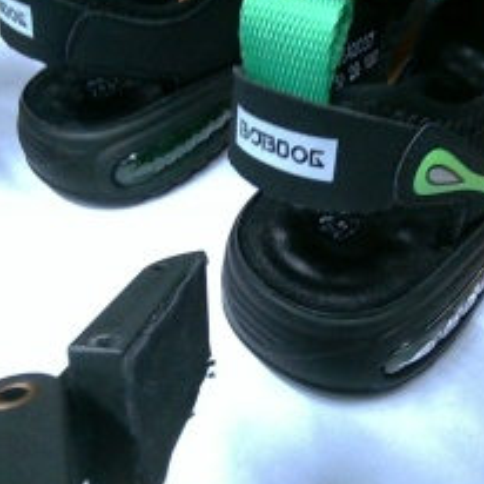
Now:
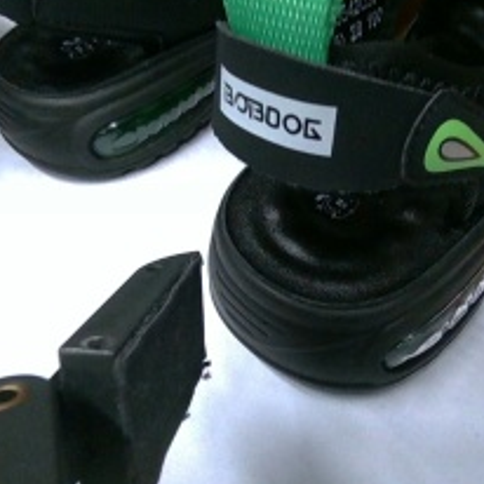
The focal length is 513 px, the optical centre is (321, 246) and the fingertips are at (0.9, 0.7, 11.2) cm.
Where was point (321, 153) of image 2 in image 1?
[324, 179]
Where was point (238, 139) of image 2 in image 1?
[251, 168]
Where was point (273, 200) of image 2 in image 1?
[281, 222]
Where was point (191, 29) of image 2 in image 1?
[205, 70]
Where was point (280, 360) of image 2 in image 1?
[287, 367]
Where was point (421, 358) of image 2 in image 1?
[417, 365]
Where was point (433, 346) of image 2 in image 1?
[428, 354]
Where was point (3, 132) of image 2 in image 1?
[31, 164]
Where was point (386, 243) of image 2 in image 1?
[383, 259]
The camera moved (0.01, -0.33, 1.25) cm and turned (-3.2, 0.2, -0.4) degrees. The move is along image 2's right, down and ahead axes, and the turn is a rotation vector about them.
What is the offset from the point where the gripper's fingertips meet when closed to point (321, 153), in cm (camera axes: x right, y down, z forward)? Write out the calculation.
Match in image 1: (324, 179)
Lens distortion: small
Without the rotation = (324, 179) rotated by (3.2, -0.2, 0.4) degrees = (323, 150)
Disparity in y = 150 - 153 = -3 px, too small to triangulate
Estimated depth ≈ 9.0 cm
Right of the camera = (x - centre x) * depth / focal length = (321 - 321) * 9.0 / 513 = 0.0 cm
Down from the camera = (y - centre y) * depth / focal length = (153 - 246) * 9.0 / 513 = -1.6 cm
From the fingertips = (right, down, depth) - fingertips = (0.0, -1.6, 9.0) - (0.9, 0.7, 11.2) = (-0.9, -2.3, -2.2) cm
Between the fingers? no
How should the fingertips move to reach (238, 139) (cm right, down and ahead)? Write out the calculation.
Match in image 1: (251, 168)
Lens distortion: small
Without the rotation = (251, 168) rotated by (3.2, -0.2, 0.4) degrees = (249, 138)
Disparity in x = 249 - 238 = 11 px
Pixels from centre = 249 - 321 = -72 px
Depth = (focal length * move right - pixels from centre * move ahead) / disparity = (513 * 0.01 - (-72) * 1.25) / 11 = (5.13 - (-90)) / 11 = 95.13 / 11 = 8.6 cm
Right of the camera = (x - centre x) * depth / focal length = (238 - 321) * 8.6 / 513 = -1.4 cm
Down from the camera = (y - centre y) * depth / focal length = (139 - 246) * 8.6 / 513 = -1.8 cm
From the fingertips = (right, down, depth) - fingertips = (-1.4, -1.8, 8.6) - (0.9, 0.7, 11.2) = (-2.3, -2.5, -2.6) cm
Between the fingers? no
